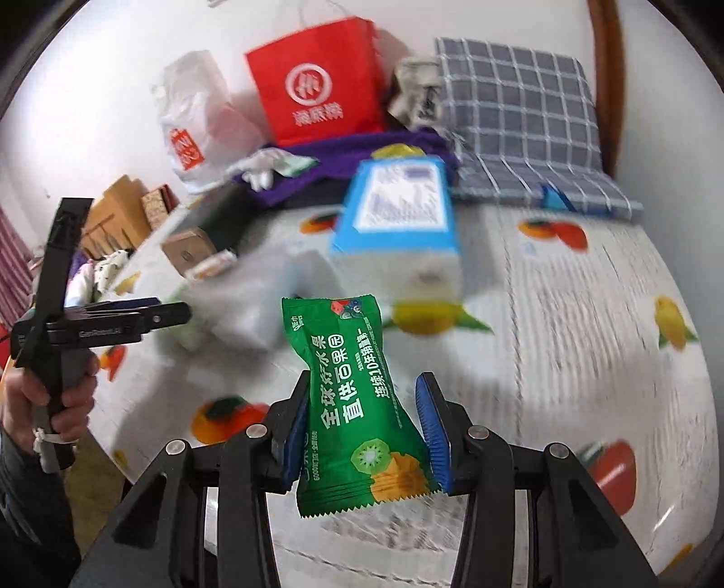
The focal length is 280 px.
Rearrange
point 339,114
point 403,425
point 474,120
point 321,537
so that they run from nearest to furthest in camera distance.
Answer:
point 403,425, point 321,537, point 474,120, point 339,114

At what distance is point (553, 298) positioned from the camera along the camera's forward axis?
0.19 meters

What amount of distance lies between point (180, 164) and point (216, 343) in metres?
0.51

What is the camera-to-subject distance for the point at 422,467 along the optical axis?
0.266 ft

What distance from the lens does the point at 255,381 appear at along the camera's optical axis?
0.636 feet

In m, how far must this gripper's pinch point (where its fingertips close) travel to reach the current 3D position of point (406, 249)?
0.09

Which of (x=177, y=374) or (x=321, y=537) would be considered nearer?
(x=321, y=537)

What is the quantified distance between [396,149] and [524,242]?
0.23 meters

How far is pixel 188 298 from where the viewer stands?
197 millimetres

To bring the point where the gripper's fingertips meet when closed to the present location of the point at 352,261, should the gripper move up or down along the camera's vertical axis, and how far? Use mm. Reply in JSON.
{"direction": "up", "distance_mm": 68}

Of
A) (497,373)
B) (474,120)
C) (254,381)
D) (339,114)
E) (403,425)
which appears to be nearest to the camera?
(403,425)

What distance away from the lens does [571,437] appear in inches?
4.85

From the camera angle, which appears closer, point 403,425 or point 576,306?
point 403,425

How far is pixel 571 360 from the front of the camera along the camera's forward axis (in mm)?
154

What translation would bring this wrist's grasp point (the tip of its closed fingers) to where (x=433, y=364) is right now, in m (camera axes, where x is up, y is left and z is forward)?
(-0.001, -0.042, 0.049)

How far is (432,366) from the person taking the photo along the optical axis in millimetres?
177

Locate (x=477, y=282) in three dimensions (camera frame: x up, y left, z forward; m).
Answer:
(0.021, -0.090, 0.216)

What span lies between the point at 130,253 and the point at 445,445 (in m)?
1.42

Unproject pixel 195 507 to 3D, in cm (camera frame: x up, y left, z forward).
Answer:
(-5.3, 4.6, 4.9)

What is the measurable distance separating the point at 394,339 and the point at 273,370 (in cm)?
9.2

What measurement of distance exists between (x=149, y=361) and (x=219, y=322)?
130 mm

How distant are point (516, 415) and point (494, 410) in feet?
0.05

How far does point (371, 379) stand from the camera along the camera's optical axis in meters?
0.11

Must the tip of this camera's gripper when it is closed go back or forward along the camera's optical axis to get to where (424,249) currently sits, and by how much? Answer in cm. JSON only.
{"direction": "forward", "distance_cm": 4.2}

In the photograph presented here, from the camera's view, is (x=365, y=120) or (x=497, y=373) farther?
(x=365, y=120)

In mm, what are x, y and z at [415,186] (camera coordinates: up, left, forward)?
(104, -40, 220)

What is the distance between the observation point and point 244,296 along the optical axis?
19.3 cm
